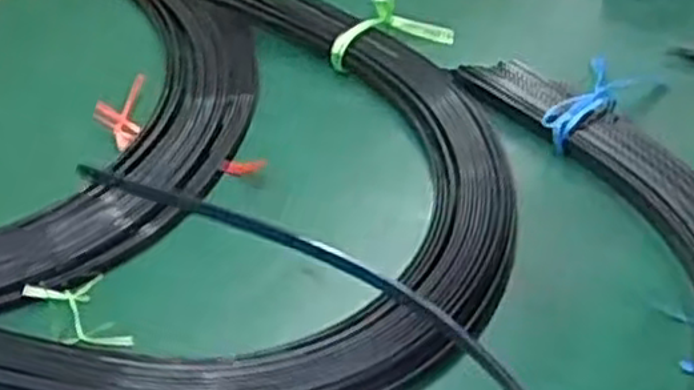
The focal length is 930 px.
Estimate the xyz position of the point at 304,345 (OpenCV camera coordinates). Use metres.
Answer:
(-0.033, 0.115, 0.727)

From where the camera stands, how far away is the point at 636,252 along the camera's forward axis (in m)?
0.774

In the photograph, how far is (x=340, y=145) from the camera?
0.866 metres

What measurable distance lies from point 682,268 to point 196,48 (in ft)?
1.706

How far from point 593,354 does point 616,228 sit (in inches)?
4.98

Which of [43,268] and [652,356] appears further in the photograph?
[43,268]

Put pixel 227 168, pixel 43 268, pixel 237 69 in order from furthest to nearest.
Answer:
pixel 237 69, pixel 227 168, pixel 43 268

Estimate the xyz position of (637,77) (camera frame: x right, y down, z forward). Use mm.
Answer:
(277, -112, 884)

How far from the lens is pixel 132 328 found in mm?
782

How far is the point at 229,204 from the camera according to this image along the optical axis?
2.807ft

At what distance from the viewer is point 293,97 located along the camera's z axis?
903 mm

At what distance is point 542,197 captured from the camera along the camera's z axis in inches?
32.02

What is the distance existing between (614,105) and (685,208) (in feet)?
0.360

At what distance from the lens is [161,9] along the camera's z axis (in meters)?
0.981

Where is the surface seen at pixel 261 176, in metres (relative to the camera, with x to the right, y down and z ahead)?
(-0.078, -0.018, 0.859)

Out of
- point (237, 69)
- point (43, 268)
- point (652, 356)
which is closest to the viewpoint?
point (652, 356)

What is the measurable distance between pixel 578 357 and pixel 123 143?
46.6 centimetres

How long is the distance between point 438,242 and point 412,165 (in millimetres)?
83

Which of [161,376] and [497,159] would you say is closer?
[161,376]

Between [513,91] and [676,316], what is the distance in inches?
10.13

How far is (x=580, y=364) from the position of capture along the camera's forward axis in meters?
0.705

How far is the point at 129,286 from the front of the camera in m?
0.787

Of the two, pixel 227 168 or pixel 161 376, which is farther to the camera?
pixel 227 168
